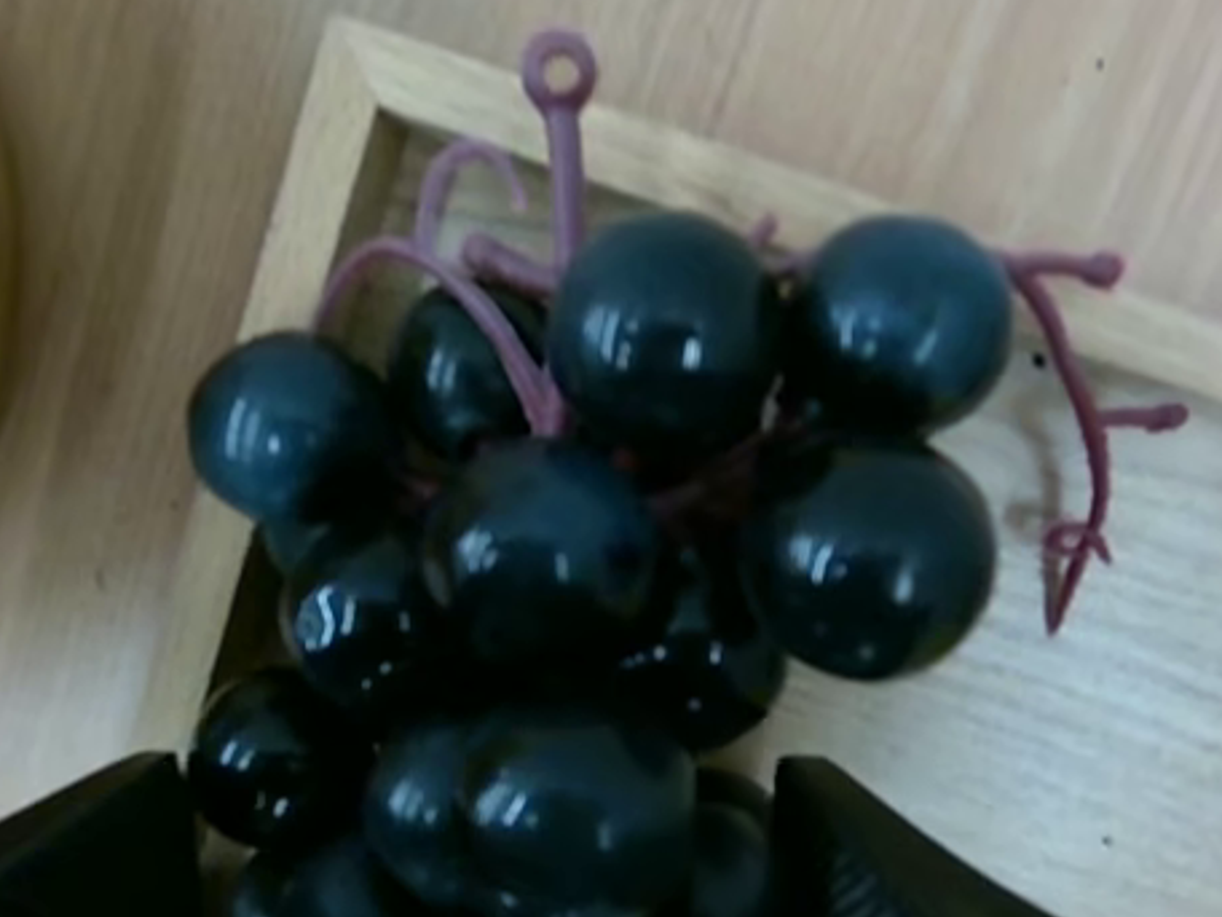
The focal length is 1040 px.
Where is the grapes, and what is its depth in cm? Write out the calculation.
Position in the image: (593, 612)
Endpoints: (463, 470), (615, 637)
Apparent size = sqrt((615 - 463)^2 + (637 - 470)^2) = 226 px
Real size: about 1.9 cm
Distance from the camera = focal length * real size / apparent size = 1040 * 1.9 / 226 = 8.7 cm
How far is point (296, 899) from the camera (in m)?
0.10
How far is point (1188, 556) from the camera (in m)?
0.13
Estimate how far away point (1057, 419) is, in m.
0.13
